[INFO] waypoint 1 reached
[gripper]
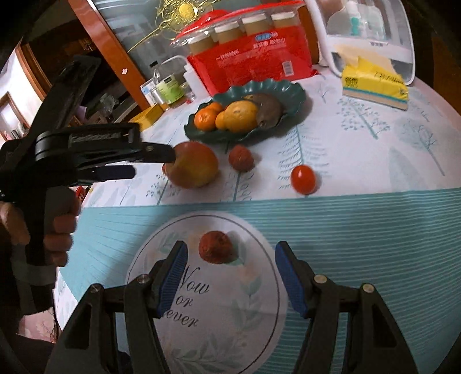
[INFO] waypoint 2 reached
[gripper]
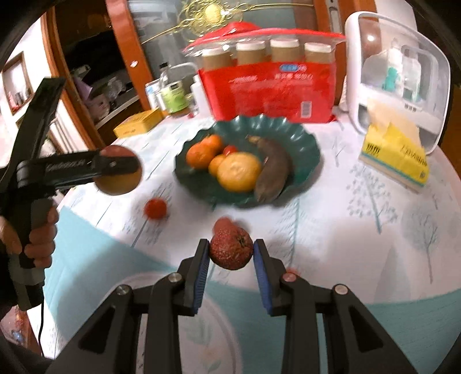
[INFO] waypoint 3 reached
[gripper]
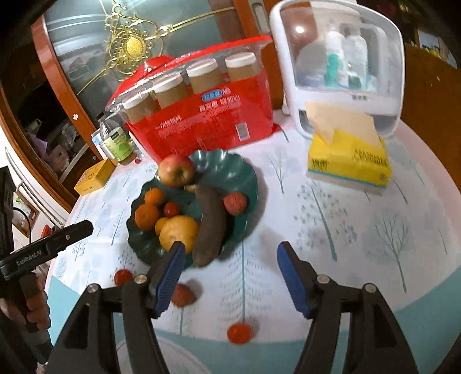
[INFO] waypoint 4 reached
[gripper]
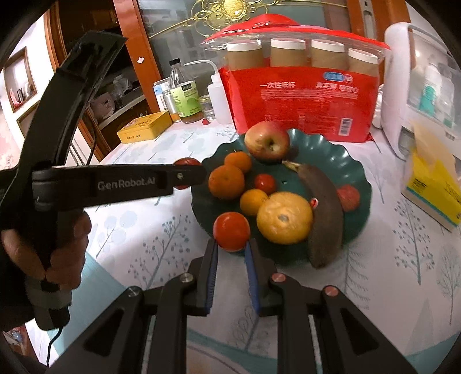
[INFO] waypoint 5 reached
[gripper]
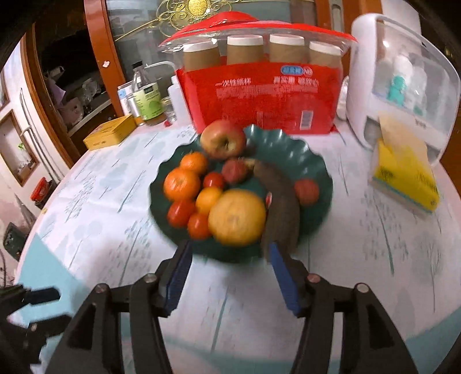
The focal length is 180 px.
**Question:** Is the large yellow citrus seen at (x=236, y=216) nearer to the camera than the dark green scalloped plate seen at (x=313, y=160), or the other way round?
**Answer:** The large yellow citrus.

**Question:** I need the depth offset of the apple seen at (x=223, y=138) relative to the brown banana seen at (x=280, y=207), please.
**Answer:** 7.2 cm.

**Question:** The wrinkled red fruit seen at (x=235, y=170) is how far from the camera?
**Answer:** 21.8 cm.

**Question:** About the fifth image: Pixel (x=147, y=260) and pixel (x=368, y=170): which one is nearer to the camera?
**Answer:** Pixel (x=147, y=260).

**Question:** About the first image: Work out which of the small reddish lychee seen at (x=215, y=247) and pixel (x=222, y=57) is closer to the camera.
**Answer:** The small reddish lychee seen at (x=215, y=247).

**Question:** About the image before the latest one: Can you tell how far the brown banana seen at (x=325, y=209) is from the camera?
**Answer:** 15.4 cm.

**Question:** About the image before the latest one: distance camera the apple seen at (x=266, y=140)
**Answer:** 23.3 cm.

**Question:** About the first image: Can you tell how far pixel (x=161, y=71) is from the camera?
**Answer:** 45.8 cm.

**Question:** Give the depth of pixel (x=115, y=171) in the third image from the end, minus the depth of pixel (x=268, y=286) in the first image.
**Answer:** 37.8 cm.

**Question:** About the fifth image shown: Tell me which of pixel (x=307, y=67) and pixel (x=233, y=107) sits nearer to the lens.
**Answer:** Pixel (x=307, y=67).

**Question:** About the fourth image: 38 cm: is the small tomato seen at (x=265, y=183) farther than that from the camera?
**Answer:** No.

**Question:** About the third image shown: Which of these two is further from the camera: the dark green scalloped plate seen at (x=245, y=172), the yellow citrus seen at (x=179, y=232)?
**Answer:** The dark green scalloped plate.

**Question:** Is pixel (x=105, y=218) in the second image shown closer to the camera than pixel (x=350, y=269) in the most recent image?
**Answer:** No.

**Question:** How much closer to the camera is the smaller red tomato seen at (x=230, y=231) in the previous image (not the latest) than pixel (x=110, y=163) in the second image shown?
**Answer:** 2.6 cm.

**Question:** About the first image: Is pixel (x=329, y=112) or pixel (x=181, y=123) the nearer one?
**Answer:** Pixel (x=329, y=112).

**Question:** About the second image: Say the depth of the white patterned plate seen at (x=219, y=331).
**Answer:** 13.6 cm.

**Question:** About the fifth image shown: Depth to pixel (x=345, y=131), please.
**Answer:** 31.9 cm.

